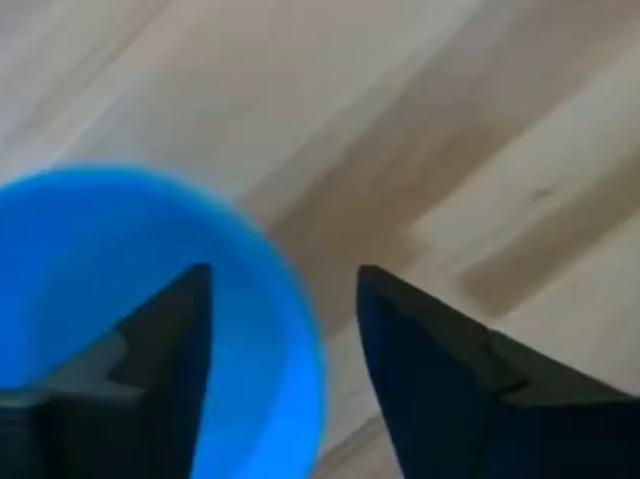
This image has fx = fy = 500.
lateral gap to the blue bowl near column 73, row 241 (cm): left: 6.8
